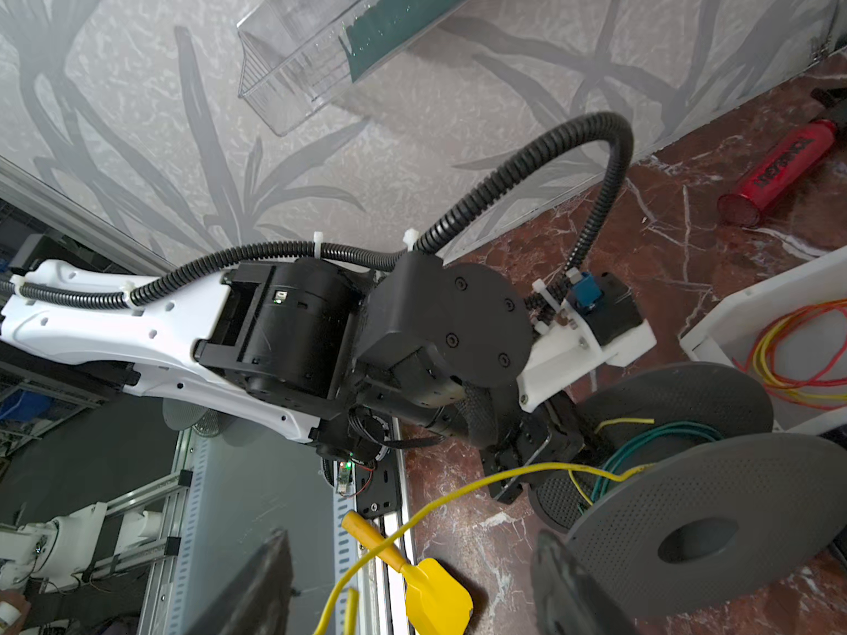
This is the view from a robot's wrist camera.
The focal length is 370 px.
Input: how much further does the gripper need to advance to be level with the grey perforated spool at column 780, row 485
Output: 3.8 in
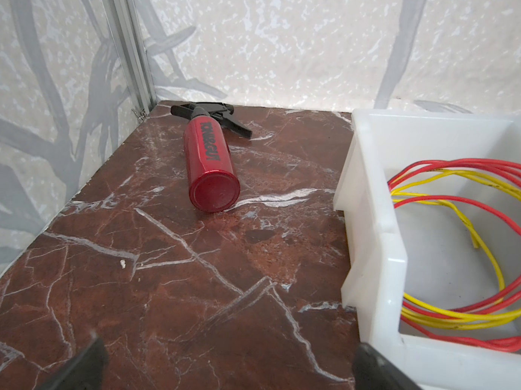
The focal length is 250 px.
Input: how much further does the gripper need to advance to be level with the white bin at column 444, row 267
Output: 3.7 in
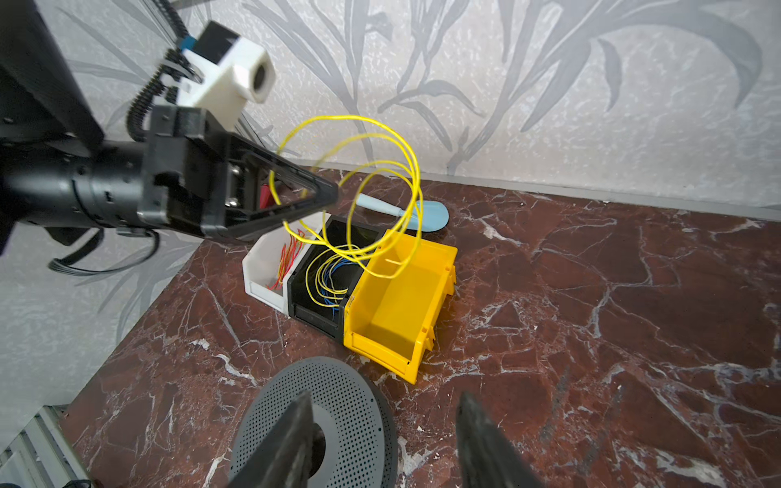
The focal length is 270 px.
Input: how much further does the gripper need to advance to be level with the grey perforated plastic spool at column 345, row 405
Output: 6.3 in
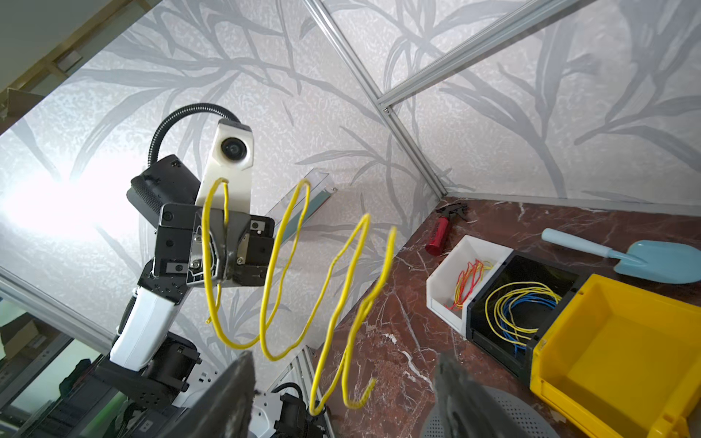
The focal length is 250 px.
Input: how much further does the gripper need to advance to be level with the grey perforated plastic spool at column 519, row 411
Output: 4.8 in
